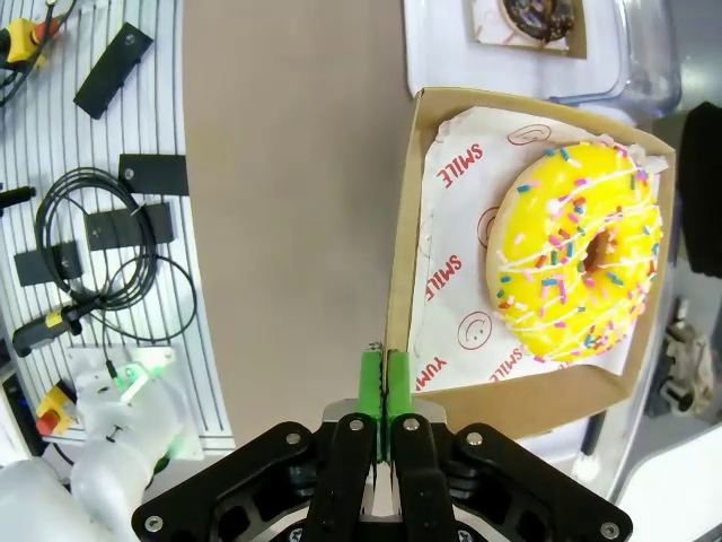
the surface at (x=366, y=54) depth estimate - 392 mm
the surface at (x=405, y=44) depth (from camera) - 391 mm
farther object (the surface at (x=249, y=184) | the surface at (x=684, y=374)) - the surface at (x=684, y=374)
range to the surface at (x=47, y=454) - 663 mm
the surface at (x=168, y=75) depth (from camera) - 504 mm
